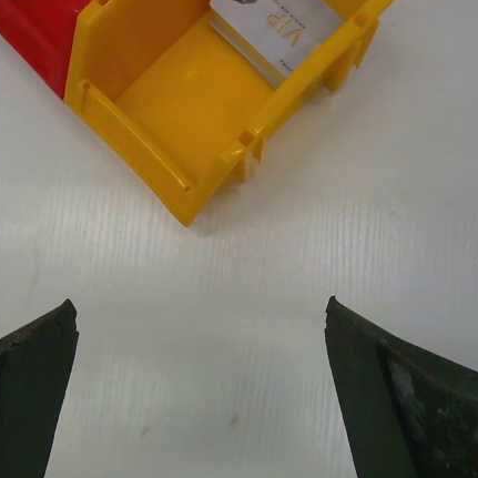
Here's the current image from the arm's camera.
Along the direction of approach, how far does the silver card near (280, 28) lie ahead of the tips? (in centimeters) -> 22 cm
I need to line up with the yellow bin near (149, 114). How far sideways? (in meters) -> 0.04 m left
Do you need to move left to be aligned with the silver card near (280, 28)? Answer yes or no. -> no
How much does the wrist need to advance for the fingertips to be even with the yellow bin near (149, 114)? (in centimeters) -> 20 cm
